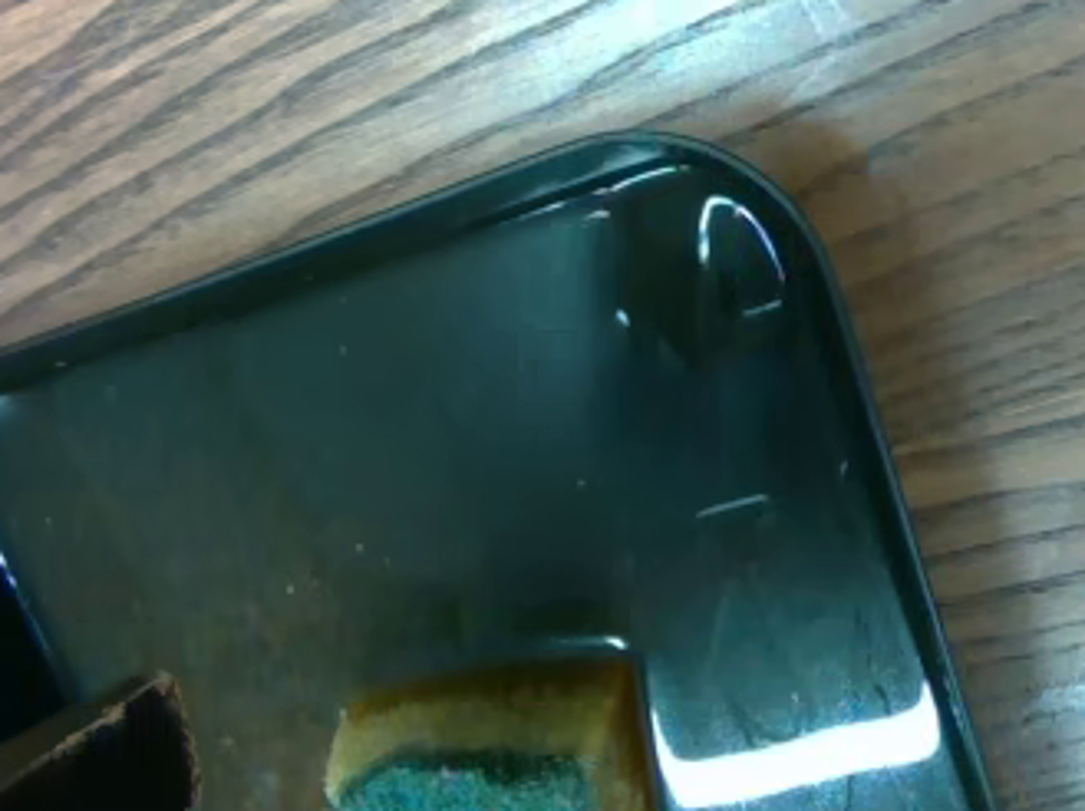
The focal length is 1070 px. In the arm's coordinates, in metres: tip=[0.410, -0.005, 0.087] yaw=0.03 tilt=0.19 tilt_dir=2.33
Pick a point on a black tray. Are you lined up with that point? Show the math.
Black tray: at (469, 440)
Going straight down, the gripper lands at: (769, 403)
Error right in the image ≈ -0.052 m
Error up in the image ≈ -0.009 m
Image right, in the arm's axes = (cos(yaw), sin(yaw)) = (cos(0.03), sin(0.03)) = (1.000, 0.030)
Image up, in the arm's axes = (-sin(yaw), cos(yaw)) = (-0.030, 1.000)
Move = error right · image right + error up · image up = -0.052 · (1.000, 0.030) + (-0.009) · (-0.030, 1.000) = (-0.052, -0.011) m
Target = tip + move = (0.410, -0.005) + (-0.052, -0.011) = (0.358, -0.016) m
Distance to move = √((-0.052)² + (-0.011)²) = 0.053 m
Lined up (within 0.02 m)? 0.053 ≥ 0.02, so no
